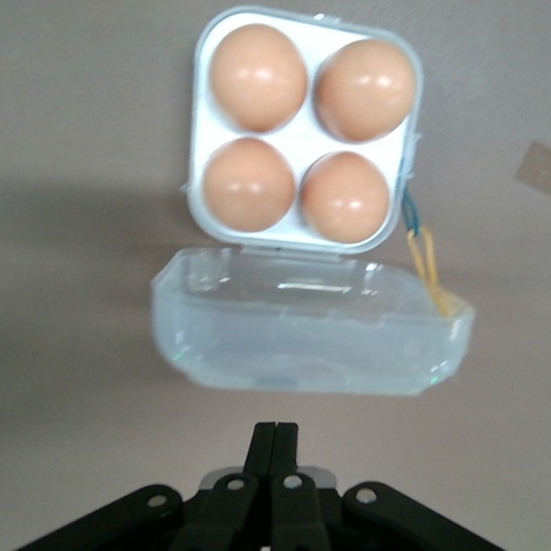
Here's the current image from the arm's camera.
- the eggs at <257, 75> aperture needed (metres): 0.042
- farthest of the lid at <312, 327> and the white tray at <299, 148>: white tray
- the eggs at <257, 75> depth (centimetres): 18.0
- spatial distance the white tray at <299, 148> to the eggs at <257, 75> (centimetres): 3.9
